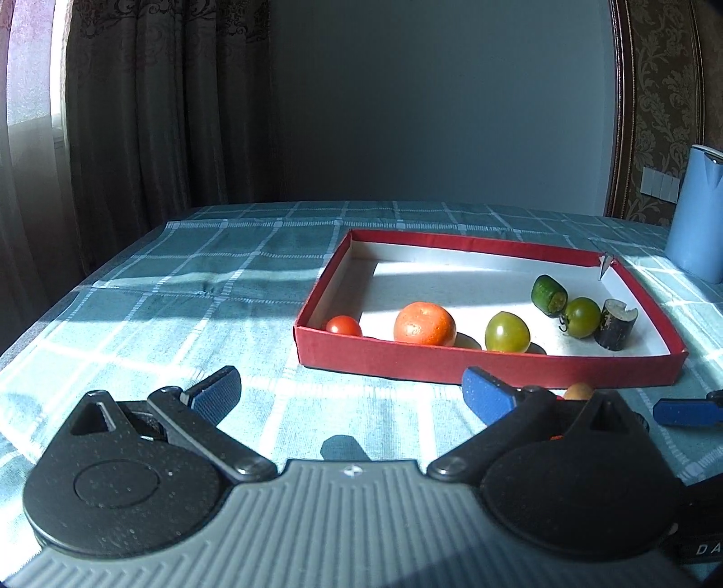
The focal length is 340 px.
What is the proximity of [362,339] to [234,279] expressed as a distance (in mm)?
192

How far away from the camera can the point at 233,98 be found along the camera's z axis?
96.8 cm

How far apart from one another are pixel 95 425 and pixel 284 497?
6.8 centimetres

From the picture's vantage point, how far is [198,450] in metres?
0.07

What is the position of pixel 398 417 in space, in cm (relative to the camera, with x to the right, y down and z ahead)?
(2.8, 7.8, 19.2)

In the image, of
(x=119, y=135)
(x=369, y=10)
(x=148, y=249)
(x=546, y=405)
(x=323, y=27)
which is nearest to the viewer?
(x=546, y=405)

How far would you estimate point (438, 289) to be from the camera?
31.8cm

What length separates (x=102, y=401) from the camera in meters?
0.08

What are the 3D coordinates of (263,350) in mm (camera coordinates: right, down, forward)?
(-67, 47, 244)

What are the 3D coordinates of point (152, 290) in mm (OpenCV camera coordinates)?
(-217, 3, 322)

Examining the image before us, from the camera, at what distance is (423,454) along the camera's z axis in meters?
0.17

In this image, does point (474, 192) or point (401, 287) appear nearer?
point (401, 287)

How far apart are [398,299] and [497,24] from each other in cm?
108.4

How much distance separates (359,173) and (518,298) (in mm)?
984

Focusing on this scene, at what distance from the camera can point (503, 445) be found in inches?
2.58

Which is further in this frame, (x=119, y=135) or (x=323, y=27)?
(x=323, y=27)

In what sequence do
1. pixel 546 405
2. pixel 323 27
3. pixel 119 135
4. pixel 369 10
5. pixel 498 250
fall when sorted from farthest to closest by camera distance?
1. pixel 323 27
2. pixel 369 10
3. pixel 119 135
4. pixel 498 250
5. pixel 546 405

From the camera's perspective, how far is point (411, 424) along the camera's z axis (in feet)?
0.61

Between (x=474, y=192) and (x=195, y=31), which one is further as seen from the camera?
(x=474, y=192)

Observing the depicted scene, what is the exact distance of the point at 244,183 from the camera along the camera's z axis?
111.8cm

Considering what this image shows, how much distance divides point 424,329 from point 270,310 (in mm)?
142

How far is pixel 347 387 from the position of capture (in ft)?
0.70

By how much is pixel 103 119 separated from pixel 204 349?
0.75 m
